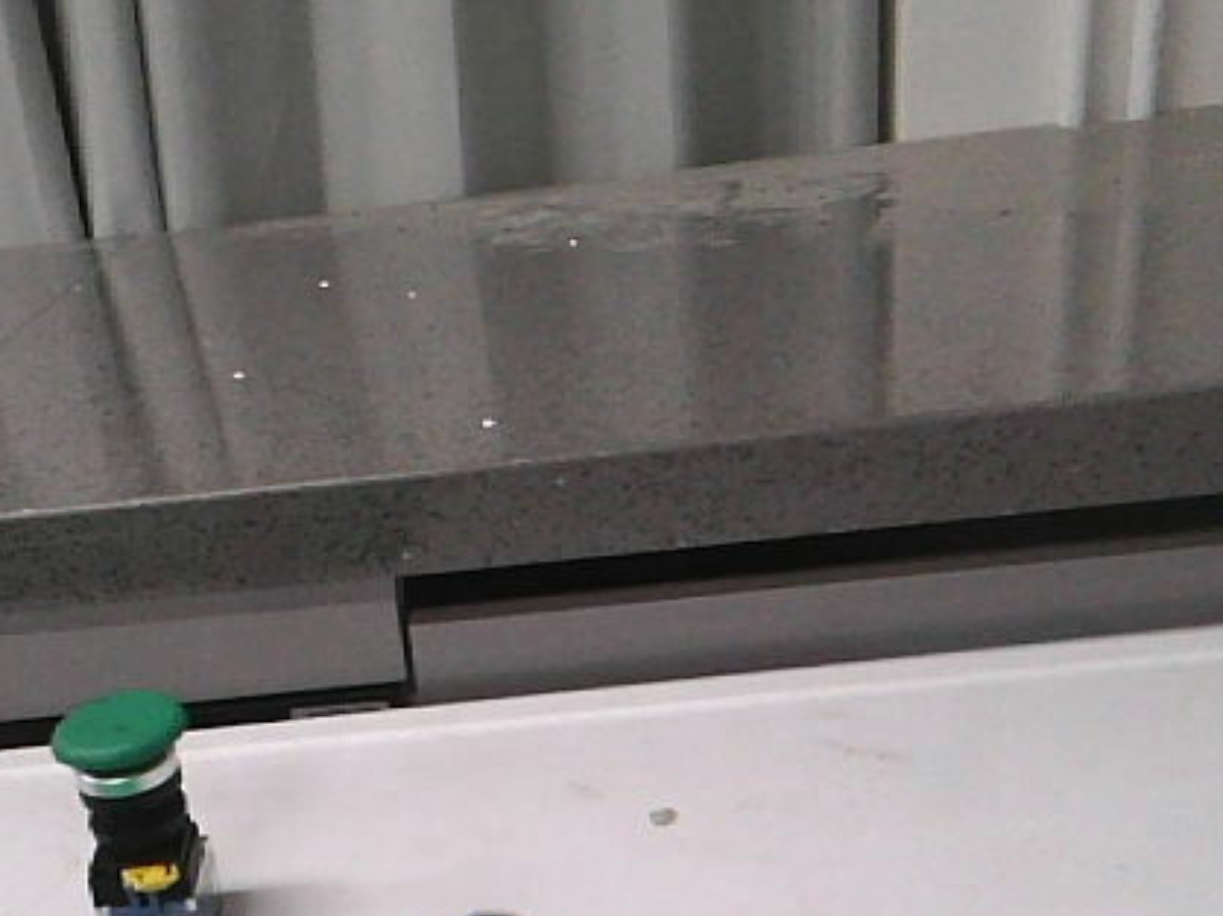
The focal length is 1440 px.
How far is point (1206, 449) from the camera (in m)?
0.509
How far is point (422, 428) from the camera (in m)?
0.565
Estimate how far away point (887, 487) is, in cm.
51.5
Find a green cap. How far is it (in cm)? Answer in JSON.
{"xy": [124, 733], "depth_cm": 40.5}
